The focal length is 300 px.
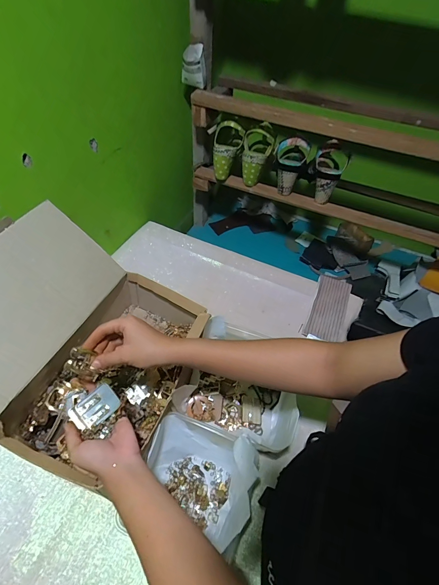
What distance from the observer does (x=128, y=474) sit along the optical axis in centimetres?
35.9

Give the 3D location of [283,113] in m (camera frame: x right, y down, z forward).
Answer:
(0.147, -0.411, 0.692)

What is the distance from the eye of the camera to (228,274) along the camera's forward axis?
2.507 feet

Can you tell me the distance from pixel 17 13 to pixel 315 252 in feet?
2.933

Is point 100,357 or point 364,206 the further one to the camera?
point 364,206

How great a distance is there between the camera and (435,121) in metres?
0.721

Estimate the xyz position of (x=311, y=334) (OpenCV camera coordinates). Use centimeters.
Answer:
(19.8, 9.1, 65.0)

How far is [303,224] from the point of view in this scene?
1178mm

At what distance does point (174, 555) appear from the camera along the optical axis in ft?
0.946

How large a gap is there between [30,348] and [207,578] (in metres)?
0.393

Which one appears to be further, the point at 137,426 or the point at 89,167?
the point at 89,167

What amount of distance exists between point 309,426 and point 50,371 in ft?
1.553

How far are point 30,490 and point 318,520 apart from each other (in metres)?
0.423

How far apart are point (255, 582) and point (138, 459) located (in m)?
0.233

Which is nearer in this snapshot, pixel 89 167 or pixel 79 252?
pixel 79 252

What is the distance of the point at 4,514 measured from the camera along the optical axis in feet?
1.439

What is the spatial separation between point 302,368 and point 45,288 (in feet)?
1.427

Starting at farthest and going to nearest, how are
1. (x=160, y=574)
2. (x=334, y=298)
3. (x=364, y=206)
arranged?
(x=364, y=206) → (x=334, y=298) → (x=160, y=574)

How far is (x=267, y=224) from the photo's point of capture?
3.776 feet

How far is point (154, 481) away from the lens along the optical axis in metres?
0.365

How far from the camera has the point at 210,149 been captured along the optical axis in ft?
2.943

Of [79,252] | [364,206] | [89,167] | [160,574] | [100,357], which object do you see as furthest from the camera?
[364,206]

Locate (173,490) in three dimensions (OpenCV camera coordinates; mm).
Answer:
(-71, 306, 465)
